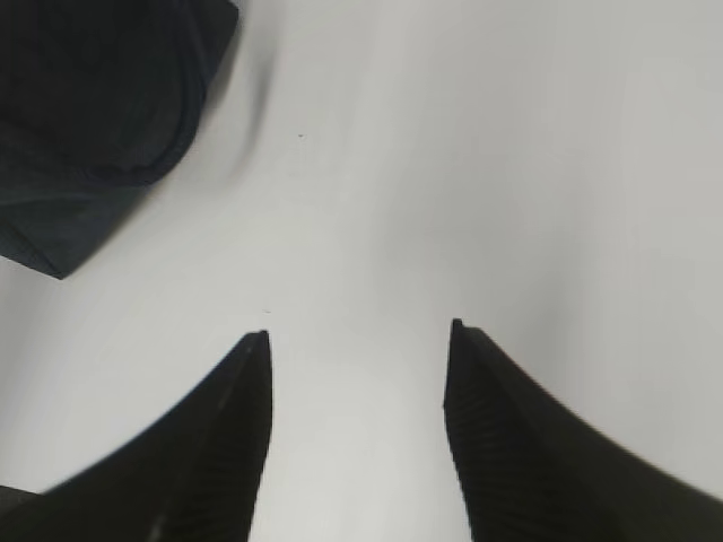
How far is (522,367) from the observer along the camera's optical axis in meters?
0.360

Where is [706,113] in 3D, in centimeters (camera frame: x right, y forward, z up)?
(23.8, 38.8, 9.5)

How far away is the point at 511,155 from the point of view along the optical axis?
0.388 metres

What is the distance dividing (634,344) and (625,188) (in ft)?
0.347

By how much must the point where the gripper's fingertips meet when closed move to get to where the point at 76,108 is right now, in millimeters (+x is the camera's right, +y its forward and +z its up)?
(-141, 155, 95)

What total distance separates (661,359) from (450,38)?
263 millimetres

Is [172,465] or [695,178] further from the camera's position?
[695,178]

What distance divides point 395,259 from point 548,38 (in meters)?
0.196

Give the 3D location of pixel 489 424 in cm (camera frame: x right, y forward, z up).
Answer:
(2.0, 9.1, -2.8)

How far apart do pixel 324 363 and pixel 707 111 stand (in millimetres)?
316

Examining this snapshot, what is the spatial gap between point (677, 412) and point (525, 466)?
0.336 metres

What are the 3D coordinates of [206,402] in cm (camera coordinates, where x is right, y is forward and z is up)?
(-2.5, 8.7, -2.4)

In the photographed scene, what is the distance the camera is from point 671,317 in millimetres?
363

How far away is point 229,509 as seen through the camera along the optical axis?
0.284ft

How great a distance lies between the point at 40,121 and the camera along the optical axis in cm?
25.7

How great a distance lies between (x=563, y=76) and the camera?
1.305 feet

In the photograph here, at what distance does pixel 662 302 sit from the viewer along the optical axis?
36.5 centimetres

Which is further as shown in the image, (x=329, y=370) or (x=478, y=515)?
(x=329, y=370)

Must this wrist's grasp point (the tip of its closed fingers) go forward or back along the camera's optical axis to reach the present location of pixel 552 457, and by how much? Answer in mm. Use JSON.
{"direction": "back", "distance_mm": 48}

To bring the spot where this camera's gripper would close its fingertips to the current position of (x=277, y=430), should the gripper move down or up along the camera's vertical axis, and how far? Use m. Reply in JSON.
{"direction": "down", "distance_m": 0.091}

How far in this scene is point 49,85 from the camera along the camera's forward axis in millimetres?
256

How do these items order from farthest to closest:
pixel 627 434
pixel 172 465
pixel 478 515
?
1. pixel 627 434
2. pixel 478 515
3. pixel 172 465

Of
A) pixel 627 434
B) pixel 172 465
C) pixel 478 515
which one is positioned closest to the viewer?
pixel 172 465

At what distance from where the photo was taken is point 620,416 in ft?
1.156

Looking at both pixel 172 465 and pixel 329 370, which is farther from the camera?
pixel 329 370

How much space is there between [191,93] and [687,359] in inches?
14.27

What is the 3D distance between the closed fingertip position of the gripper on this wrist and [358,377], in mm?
249
